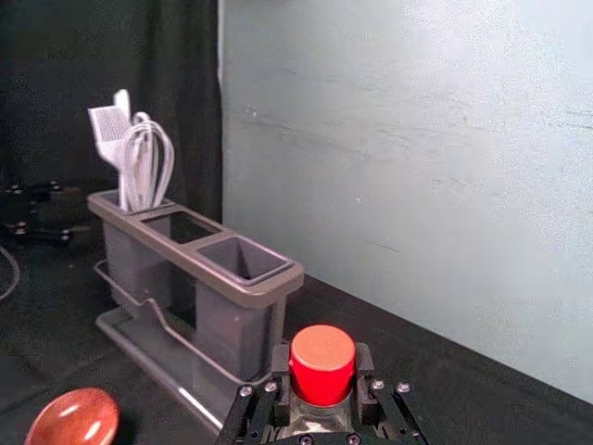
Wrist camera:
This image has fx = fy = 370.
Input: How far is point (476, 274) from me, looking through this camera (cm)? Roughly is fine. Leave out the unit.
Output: 74
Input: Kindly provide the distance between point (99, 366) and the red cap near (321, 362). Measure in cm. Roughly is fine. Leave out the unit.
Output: 33
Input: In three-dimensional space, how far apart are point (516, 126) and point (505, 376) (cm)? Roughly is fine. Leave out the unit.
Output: 42
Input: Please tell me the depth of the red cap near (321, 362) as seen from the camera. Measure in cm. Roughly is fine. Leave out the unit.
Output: 13
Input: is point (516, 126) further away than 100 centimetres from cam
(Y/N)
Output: N
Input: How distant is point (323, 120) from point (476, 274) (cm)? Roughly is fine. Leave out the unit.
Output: 46
